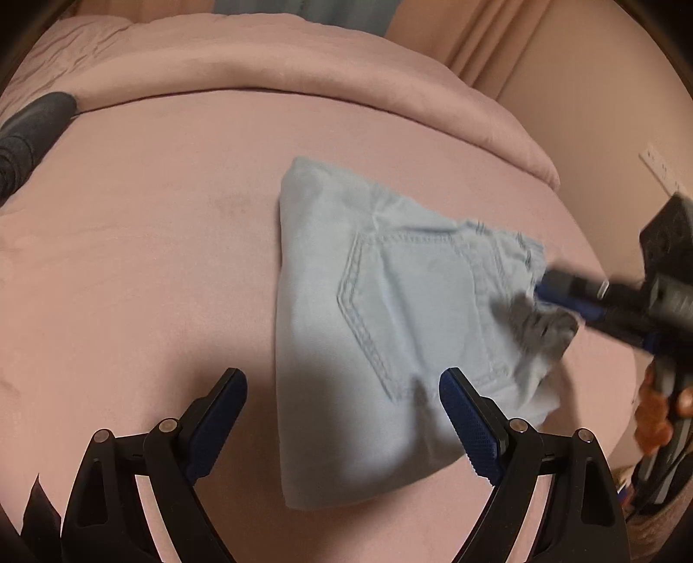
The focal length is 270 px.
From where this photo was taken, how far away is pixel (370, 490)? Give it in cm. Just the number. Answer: 11.1
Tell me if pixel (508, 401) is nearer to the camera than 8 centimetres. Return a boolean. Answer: False
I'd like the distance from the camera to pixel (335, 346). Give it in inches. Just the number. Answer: 5.5
